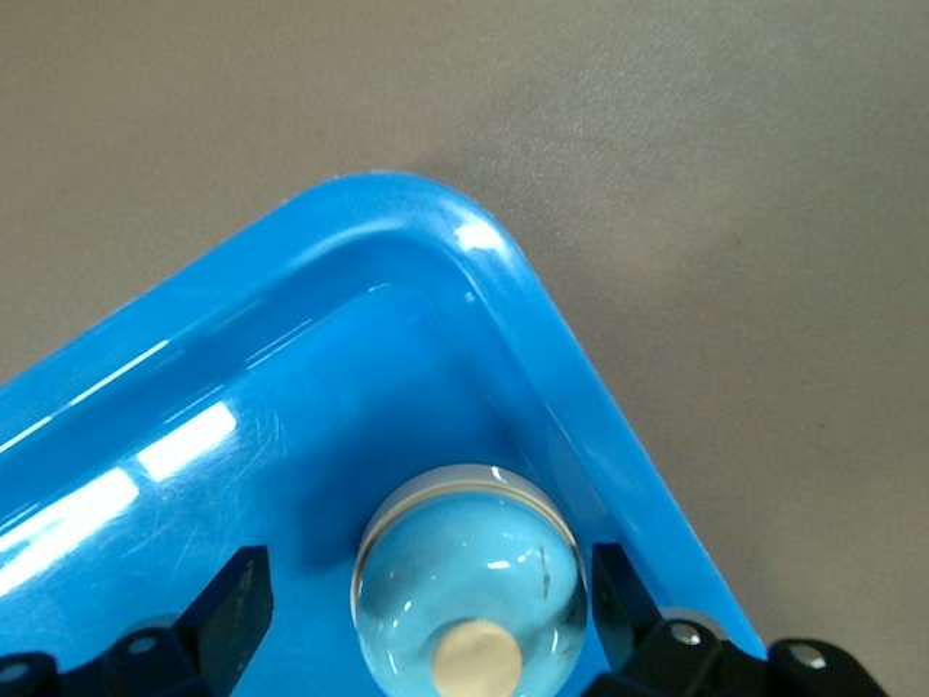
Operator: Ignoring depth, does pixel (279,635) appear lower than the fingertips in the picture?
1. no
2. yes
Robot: 2
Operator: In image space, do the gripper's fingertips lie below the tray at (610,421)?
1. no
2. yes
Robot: 2
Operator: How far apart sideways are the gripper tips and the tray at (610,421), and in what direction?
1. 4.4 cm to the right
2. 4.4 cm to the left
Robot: 1
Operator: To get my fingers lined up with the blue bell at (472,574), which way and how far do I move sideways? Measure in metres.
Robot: 0.012 m to the right
